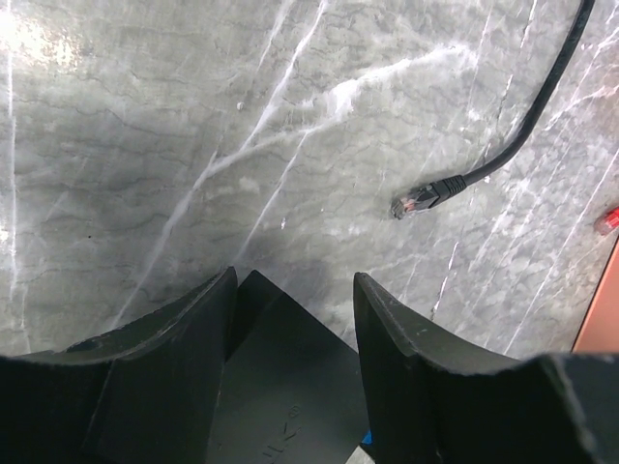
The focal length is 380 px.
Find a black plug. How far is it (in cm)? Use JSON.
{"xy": [427, 197], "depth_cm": 18.9}
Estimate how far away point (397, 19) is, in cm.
16.5
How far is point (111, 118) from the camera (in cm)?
11.7
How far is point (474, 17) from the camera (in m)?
0.191
